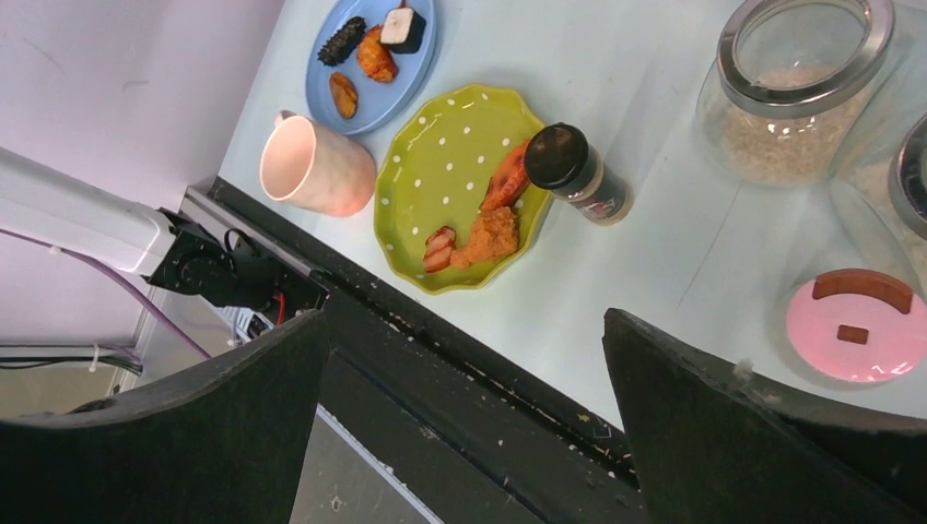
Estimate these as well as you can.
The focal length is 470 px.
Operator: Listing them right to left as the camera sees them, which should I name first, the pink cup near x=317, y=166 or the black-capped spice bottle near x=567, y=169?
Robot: the black-capped spice bottle
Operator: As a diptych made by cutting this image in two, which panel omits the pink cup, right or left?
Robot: right
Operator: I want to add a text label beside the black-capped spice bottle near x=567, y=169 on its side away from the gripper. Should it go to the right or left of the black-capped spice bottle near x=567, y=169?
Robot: right
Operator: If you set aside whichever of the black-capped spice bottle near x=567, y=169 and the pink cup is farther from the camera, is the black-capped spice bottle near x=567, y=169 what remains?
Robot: yes
